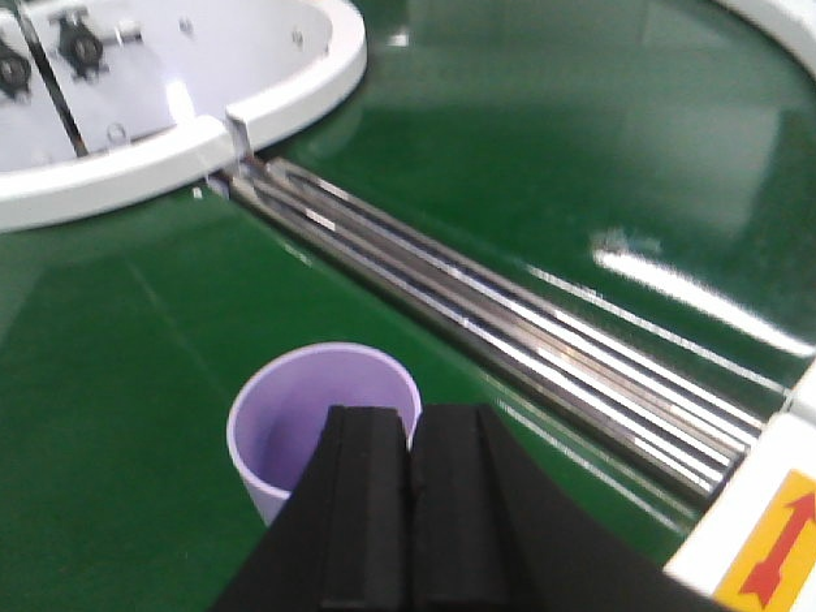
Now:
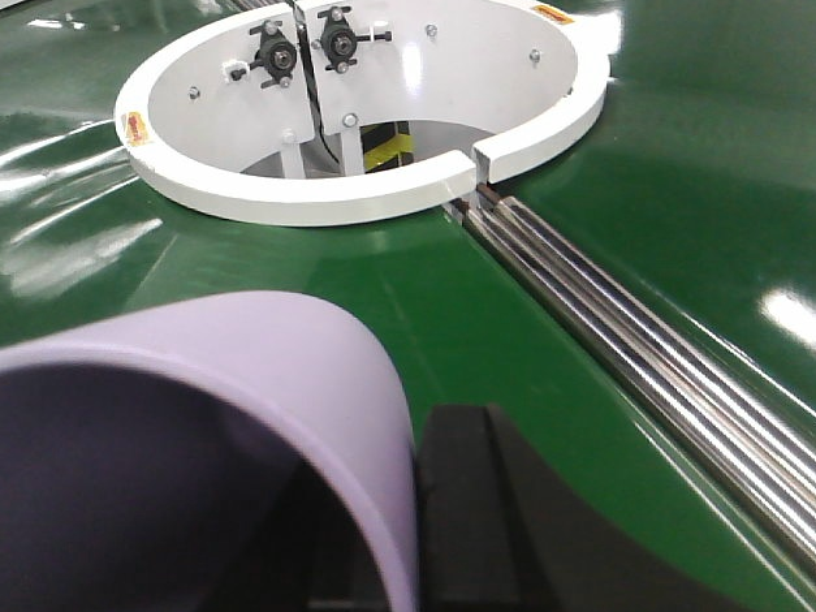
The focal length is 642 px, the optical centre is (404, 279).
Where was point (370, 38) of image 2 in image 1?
[117, 40]
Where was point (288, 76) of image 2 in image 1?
[25, 90]
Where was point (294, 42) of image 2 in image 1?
[24, 52]
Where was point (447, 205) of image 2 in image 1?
[209, 179]
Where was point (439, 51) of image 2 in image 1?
[198, 46]
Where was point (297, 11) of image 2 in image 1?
[23, 19]
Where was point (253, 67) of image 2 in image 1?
out of view
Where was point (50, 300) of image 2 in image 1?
out of view
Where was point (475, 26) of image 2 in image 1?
[232, 14]
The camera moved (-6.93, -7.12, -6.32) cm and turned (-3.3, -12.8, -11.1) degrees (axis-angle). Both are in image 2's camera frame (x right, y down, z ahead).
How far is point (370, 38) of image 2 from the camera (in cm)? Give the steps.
Same point in image 1: (117, 40)
Lens distortion: small
Without the rotation = (117, 40) rotated by (3.3, 12.8, 11.1) degrees = (322, -22)
Shift in y = -22 − 38 = -60 px
Pixels from centre = -22 − 279 = -301 px
Depth = (focal length × move down − pixels from centre × move ahead) ÷ shift = (642 × (-7.12) − (-301) × (-6.32)) ÷ (-60) = (-4571.04 − 1902.32) ÷ (-60) = -6473.36 ÷ (-60) = 107.9 cm
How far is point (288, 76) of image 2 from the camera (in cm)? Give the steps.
Same point in image 1: (25, 90)
Lens distortion: small
Without the rotation = (25, 90) rotated by (3.3, 12.8, 11.1) degrees = (234, 17)
Shift in y = 17 − 76 = -59 px
Pixels from centre = 17 − 279 = -262 px
Depth = (focal length × move down − pixels from centre × move ahead) ÷ shift = (642 × (-7.12) − (-262) × (-6.32)) ÷ (-59) = (-4571.04 − 1655.84) ÷ (-59) = -6226.88 ÷ (-59) = 105.5 cm
